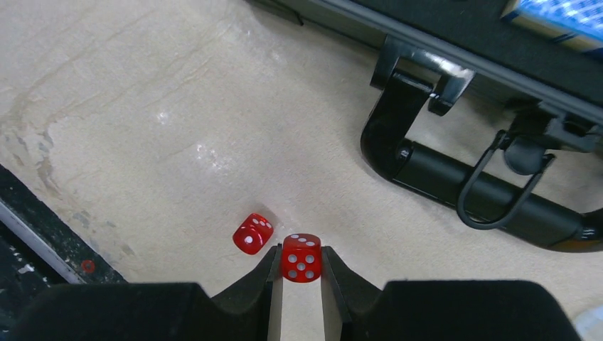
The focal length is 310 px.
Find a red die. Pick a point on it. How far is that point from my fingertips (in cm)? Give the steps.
Where the fingertips would meet: at (302, 250), depth ≈ 14.6 cm
Red die: at (300, 261), depth ≈ 12.6 cm
Ahead = object depth − fingertip depth = 12.6 − 14.6 = -2.0 cm
Right of the fingertips ≈ 0.0 cm
Down from the fingertips ≈ 0.0 cm
Distance = √(ahead² + right² + down²) = √((-2.0)² + 0.0² + 0.0²) = 2.0 cm
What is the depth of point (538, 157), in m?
0.13
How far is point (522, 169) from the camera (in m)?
0.14
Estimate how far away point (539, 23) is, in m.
0.10
